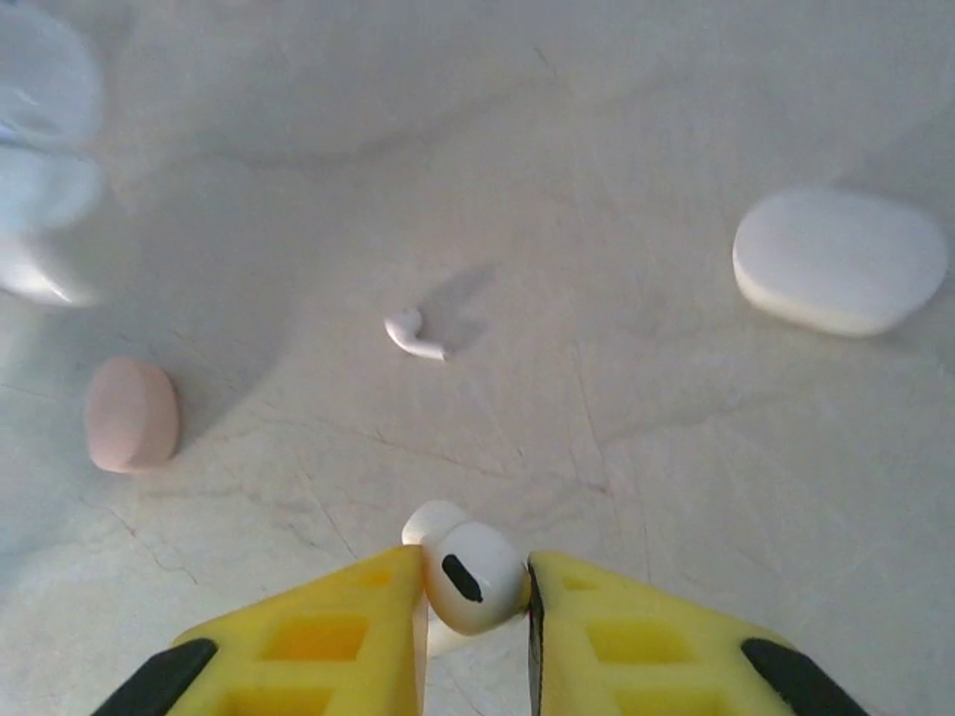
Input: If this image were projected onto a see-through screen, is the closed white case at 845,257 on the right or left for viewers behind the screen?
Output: left
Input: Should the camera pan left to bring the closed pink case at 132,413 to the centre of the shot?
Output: yes
